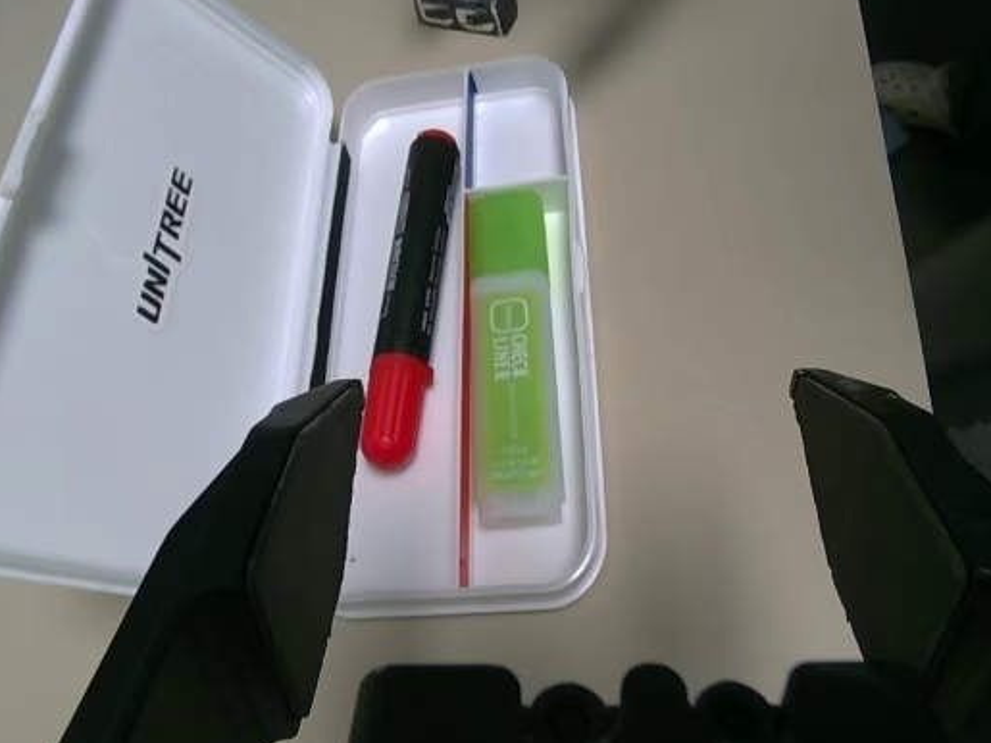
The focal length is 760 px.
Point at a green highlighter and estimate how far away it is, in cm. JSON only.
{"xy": [520, 476], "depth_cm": 21.0}
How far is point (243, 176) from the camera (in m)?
0.25
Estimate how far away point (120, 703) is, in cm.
6.7
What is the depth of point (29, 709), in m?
0.21
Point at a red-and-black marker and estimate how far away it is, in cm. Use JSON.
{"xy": [399, 378], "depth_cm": 22.9}
